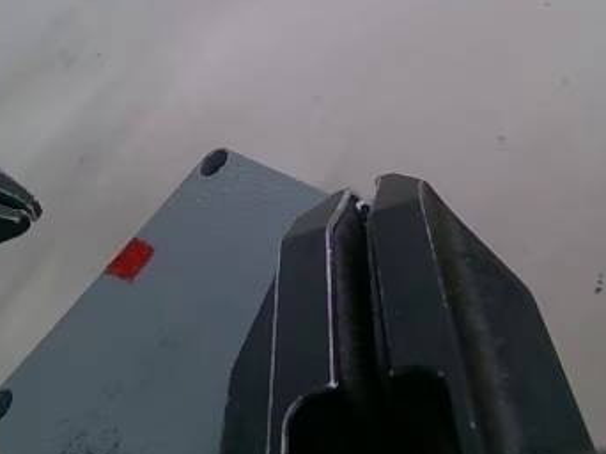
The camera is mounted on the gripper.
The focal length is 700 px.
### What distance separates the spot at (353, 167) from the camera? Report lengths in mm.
190 mm

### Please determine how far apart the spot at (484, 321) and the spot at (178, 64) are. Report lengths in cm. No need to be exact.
22 cm

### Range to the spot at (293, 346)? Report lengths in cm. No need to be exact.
7 cm

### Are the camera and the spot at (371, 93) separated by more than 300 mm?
no

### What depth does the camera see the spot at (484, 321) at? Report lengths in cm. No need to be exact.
6 cm

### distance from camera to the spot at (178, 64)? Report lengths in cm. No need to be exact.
26 cm

